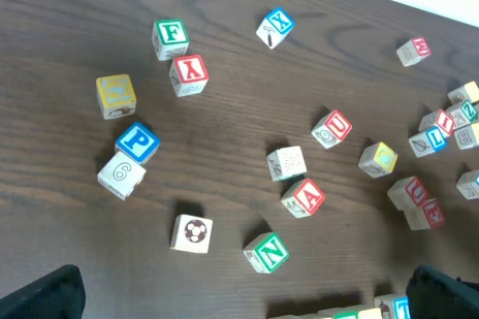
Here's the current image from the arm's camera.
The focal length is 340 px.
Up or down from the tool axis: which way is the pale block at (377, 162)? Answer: Down
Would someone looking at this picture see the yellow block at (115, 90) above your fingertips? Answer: Yes
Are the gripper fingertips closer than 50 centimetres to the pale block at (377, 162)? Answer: Yes
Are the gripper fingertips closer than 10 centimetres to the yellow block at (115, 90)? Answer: No
